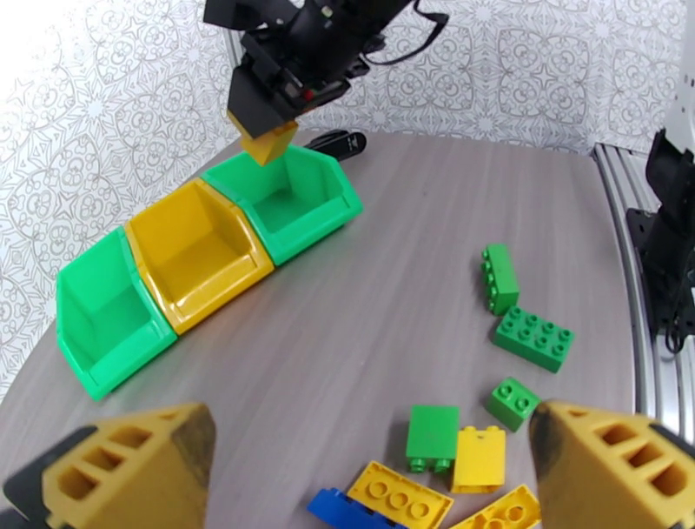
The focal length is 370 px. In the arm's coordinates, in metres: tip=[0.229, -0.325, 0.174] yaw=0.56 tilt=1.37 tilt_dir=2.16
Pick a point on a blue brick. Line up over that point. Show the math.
Blue brick: pixel (336, 509)
Going straight down, the gripper lands at: (399, 513)
Offset right in the image ≈ -0.037 m
Offset up in the image ≈ 0.001 m
Image right, in the arm's axes = (cos(yaw), sin(yaw)) = (cos(0.56), sin(0.56)) = (0.847, 0.531)
Image up, in the arm's axes = (-sin(yaw), cos(yaw)) = (-0.531, 0.847)
Move = offset right × image right + offset up × image up = -0.037 × (0.847, 0.531) + 0.001 × (-0.531, 0.847) = (-0.032, -0.019) m
Goal = tip + move = (0.229, -0.325) + (-0.032, -0.019) = (0.197, -0.344) m
Length of the move = √((-0.032)² + (-0.019)²) = 0.037 m
Lined up before the move (within 0.02 m)? 0.037 ≥ 0.02, so no
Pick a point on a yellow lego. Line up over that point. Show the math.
Yellow lego: pixel (479, 467)
Going straight down, the gripper lands at: (399, 513)
Offset right in the image ≈ 0.052 m
Offset up in the image ≈ 0.021 m
Image right, in the arm's axes = (cos(yaw), sin(yaw)) = (cos(0.56), sin(0.56)) = (0.847, 0.531)
Image up, in the arm's axes = (-sin(yaw), cos(yaw)) = (-0.531, 0.847)
Move = offset right × image right + offset up × image up = 0.052 × (0.847, 0.531) + 0.021 × (-0.531, 0.847) = (0.033, 0.045) m
Goal = tip + move = (0.229, -0.325) + (0.033, 0.045) = (0.262, -0.280) m
Length of the move = √(0.033² + 0.045²) = 0.056 m
Lined up before the move (within 0.02 m)? 0.056 ≥ 0.02, so no
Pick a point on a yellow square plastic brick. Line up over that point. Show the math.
Yellow square plastic brick: pixel (517, 509)
Going straight down, the gripper lands at: (399, 513)
Offset right in the image ≈ 0.076 m
Offset up in the image ≈ -0.013 m
Image right, in the arm's axes = (cos(yaw), sin(yaw)) = (cos(0.56), sin(0.56)) = (0.847, 0.531)
Image up, in the arm's axes = (-sin(yaw), cos(yaw)) = (-0.531, 0.847)
Move = offset right × image right + offset up × image up = 0.076 × (0.847, 0.531) + (-0.013) × (-0.531, 0.847) = (0.071, 0.029) m
Goal = tip + move = (0.229, -0.325) + (0.071, 0.029) = (0.300, -0.296) m
Length of the move = √(0.071² + 0.029²) = 0.077 m
Lined up before the move (within 0.02 m)? 0.077 ≥ 0.02, so no
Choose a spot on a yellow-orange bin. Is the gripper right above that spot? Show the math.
Yellow-orange bin: pixel (199, 254)
Going straight down, the gripper lands at: (399, 513)
Offset right in the image ≈ -0.232 m
Offset up in the image ≈ 0.296 m
Image right, in the arm's axes = (cos(yaw), sin(yaw)) = (cos(0.56), sin(0.56)) = (0.847, 0.531)
Image up, in the arm's axes = (-sin(yaw), cos(yaw)) = (-0.531, 0.847)
Move = offset right × image right + offset up × image up = -0.232 × (0.847, 0.531) + 0.296 × (-0.531, 0.847) = (-0.354, 0.128) m
Goal = tip + move = (0.229, -0.325) + (-0.354, 0.128) = (-0.125, -0.197) m
Length of the move = √((-0.354)² + 0.128²) = 0.376 m
Lined up (within 0.02 m)? 0.376 ≥ 0.02, so no
